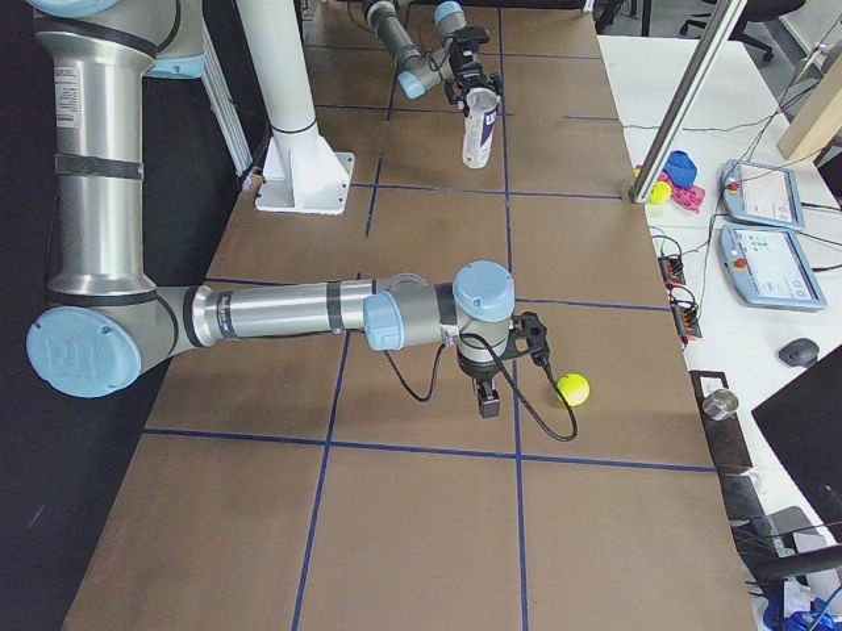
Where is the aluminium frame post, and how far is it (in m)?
(724, 23), 1.019 m
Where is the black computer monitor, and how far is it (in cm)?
(803, 422), 88.2 cm
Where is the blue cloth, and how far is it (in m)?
(682, 170), 1.648 m
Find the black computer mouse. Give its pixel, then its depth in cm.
(803, 352), 123.3 cm
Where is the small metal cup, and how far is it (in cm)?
(722, 404), 108.2 cm
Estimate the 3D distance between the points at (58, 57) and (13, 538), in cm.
78.7
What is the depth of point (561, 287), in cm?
126.1
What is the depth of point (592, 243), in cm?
134.7
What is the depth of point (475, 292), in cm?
58.7
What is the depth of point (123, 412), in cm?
112.4
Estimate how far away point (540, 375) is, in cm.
111.2
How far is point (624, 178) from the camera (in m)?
1.500
